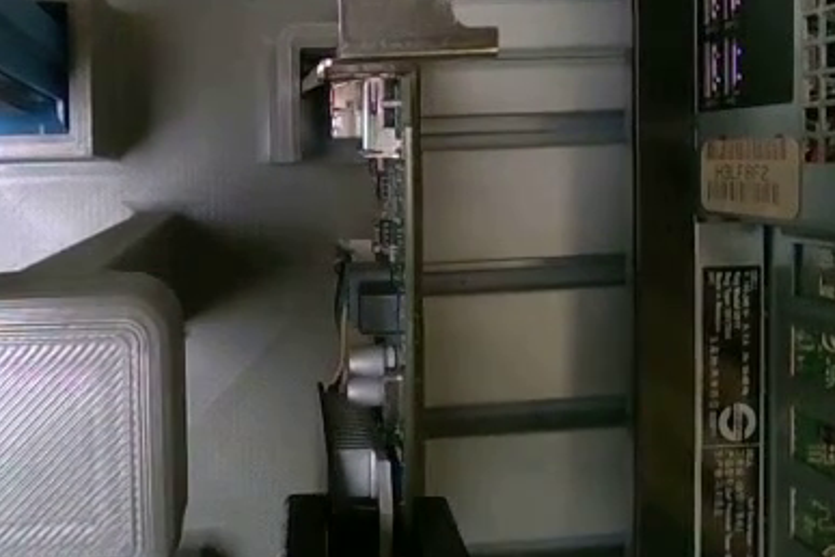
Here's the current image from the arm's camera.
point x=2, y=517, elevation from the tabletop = 14 cm
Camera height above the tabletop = 22 cm
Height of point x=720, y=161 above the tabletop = 3 cm
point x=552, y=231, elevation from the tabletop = 0 cm
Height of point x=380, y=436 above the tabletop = 9 cm
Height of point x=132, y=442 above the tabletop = 14 cm
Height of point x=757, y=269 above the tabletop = 2 cm
